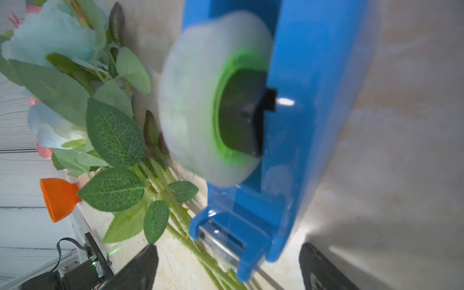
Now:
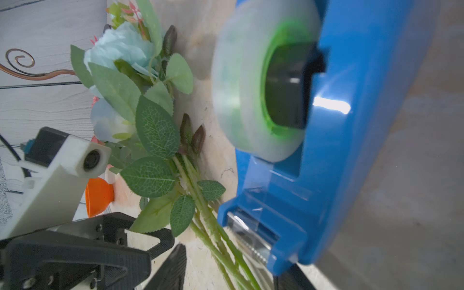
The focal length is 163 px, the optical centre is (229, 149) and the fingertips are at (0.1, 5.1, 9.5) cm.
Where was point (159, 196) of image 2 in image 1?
[128, 207]
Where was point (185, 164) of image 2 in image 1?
[154, 168]
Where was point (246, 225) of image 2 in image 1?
[216, 239]
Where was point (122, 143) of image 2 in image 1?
[76, 150]
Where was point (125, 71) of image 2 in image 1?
[63, 67]
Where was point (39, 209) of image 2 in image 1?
out of view
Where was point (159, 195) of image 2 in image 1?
[128, 207]
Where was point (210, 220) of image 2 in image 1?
[186, 221]
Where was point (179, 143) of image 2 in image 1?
[144, 147]
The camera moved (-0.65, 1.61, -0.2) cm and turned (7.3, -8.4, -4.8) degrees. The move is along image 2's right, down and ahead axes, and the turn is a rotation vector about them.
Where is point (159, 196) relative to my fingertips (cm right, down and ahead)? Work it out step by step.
Match in image 1: (128, 207)
Lens distortion: small
Without the rotation = (128, 207) rotated by (-7.3, 8.4, 4.8) degrees = (149, 218)
Parallax in y = 218 - 196 = 22 px
Pixels from centre = 218 - 149 = 69 px
Depth = (focal length × move down - pixels from centre × move ahead) / parallax = (163 × 1.61 - 69 × (-0.2)) / 22 = (262.43 - (-13.8)) / 22 = 276.23 / 22 = 12.6 cm
Right of the camera ≈ -5.4 cm
Down from the camera ≈ 3.3 cm
Offset = (right, down, depth) - fingertips = (-5.4, 3.3, 12.6) - (0.1, 5.1, 9.5) = (-5.5, -1.8, 3.1) cm
Would the fingertips close on that exact spot? no
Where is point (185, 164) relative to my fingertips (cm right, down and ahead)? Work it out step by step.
Match in image 1: (154, 168)
Lens distortion: small
Without the rotation = (154, 168) rotated by (-7.3, 8.4, 4.8) degrees = (178, 183)
Parallax in y = 183 - 164 = 19 px
Pixels from centre = 183 - 149 = 34 px
Depth = (focal length × move down - pixels from centre × move ahead) / parallax = (163 × 1.61 - 34 × (-0.2)) / 19 = (262.43 - (-6.8)) / 19 = 269.23 / 19 = 14.2 cm
Right of the camera = (x - centre x) × depth / focal length = (185 - 229) × 14.2 / 163 = -3.8 cm
Down from the camera = (y - centre y) × depth / focal length = (164 - 149) × 14.2 / 163 = 1.3 cm
Offset = (right, down, depth) - fingertips = (-3.8, 1.3, 14.2) - (0.1, 5.1, 9.5) = (-3.9, -3.8, 4.7) cm
Would the fingertips close on that exact spot? no
